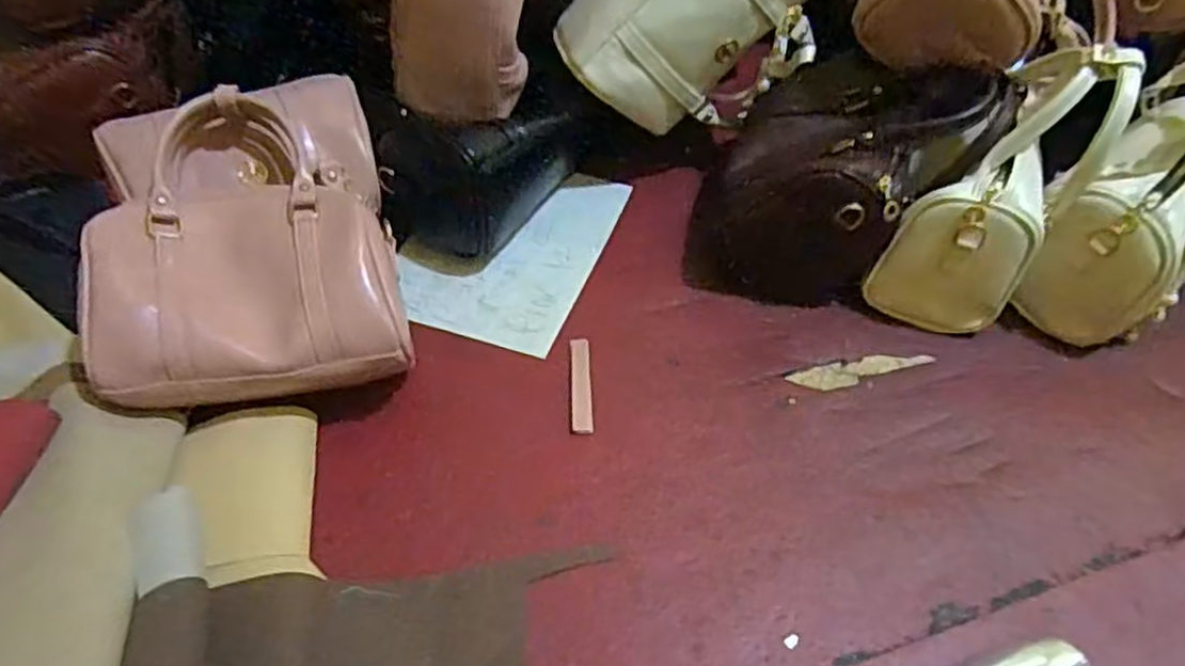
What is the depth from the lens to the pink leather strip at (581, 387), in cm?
66.5
